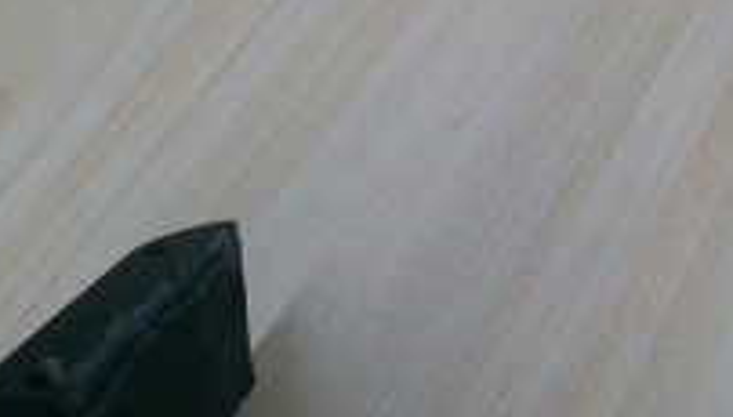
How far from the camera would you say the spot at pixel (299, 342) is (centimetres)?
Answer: 10.8
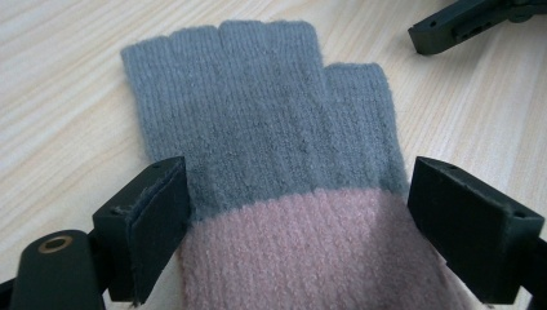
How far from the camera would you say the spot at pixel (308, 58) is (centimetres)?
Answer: 14.2
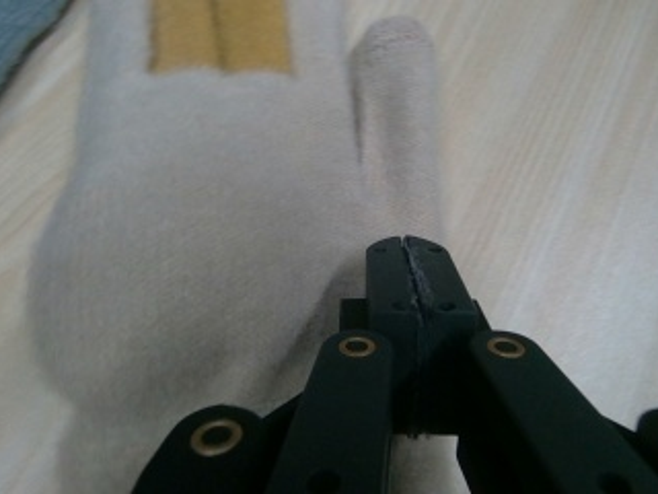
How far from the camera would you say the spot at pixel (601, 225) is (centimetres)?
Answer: 12.2
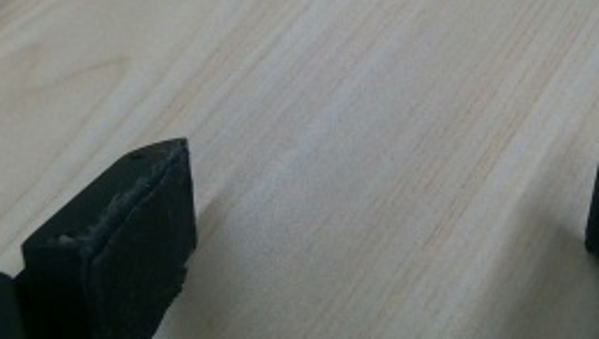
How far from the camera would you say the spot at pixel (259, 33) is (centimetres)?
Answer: 12.7
